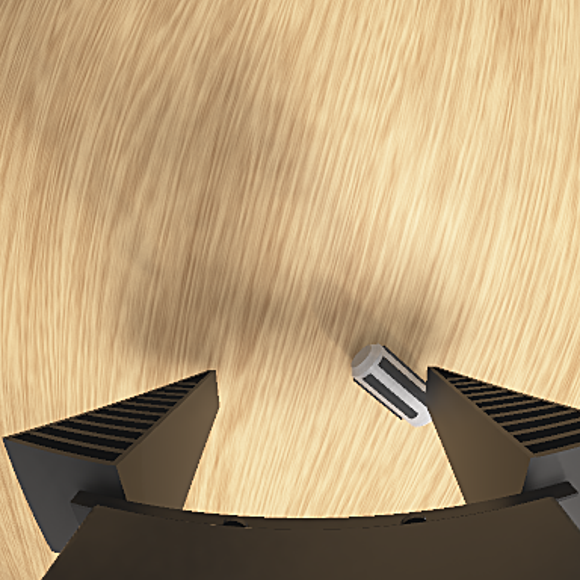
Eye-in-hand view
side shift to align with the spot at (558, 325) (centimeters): 12.6 to the right
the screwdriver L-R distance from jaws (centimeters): 3.0 to the right
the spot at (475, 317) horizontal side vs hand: right
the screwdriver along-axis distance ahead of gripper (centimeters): 0.8
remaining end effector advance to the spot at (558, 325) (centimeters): 2.8
